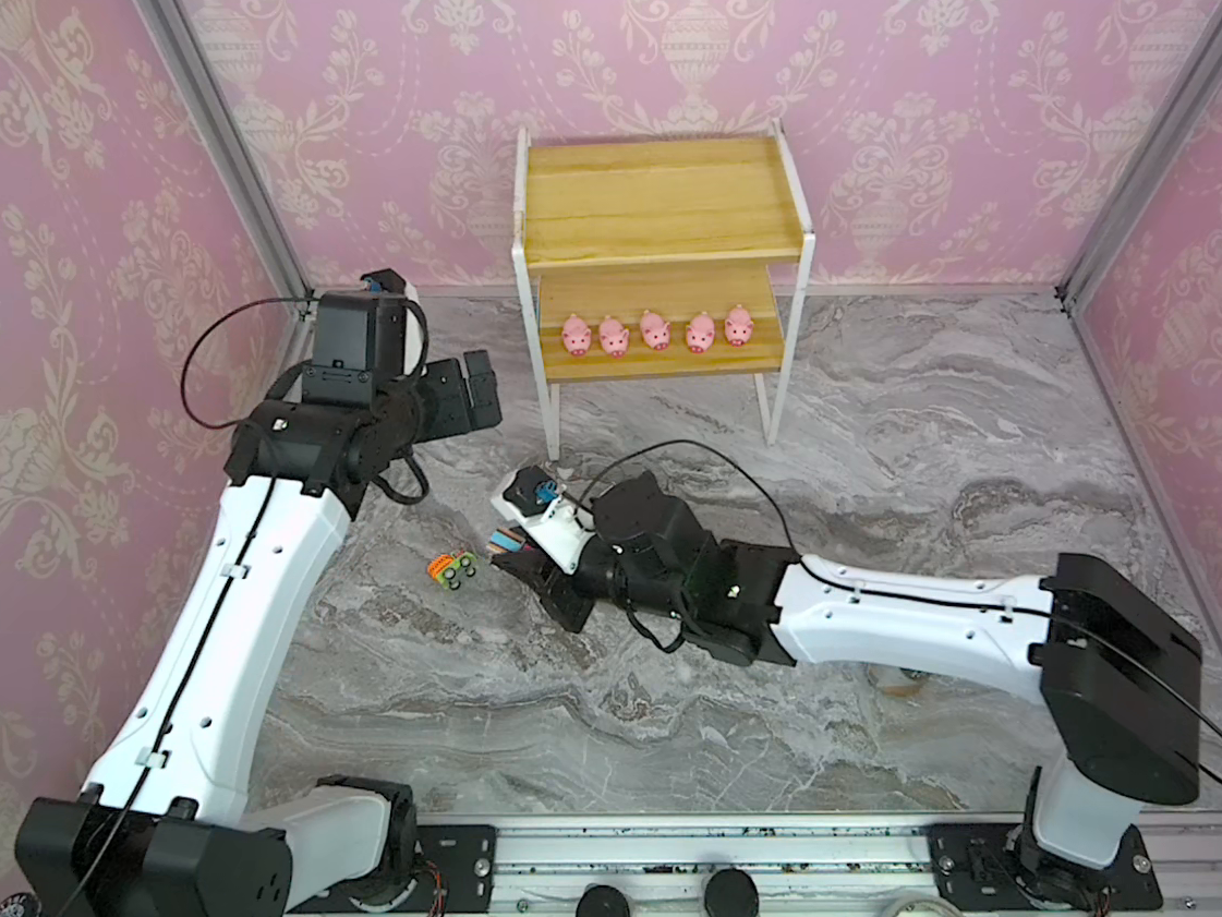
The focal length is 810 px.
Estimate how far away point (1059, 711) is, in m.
0.45
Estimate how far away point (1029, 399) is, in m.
1.11
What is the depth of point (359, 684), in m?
0.87
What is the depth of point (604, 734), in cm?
83.5
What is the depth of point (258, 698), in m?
0.45
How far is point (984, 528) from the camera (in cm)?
98.7
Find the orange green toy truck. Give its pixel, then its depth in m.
(448, 571), 0.923 m
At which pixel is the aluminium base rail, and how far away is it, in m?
(807, 863), 0.771 m
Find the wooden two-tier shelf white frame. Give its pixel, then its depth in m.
(636, 260), 0.797 m
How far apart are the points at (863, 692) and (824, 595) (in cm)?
37.3
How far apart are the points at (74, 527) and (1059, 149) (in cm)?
123.4
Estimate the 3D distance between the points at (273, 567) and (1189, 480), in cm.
108.0
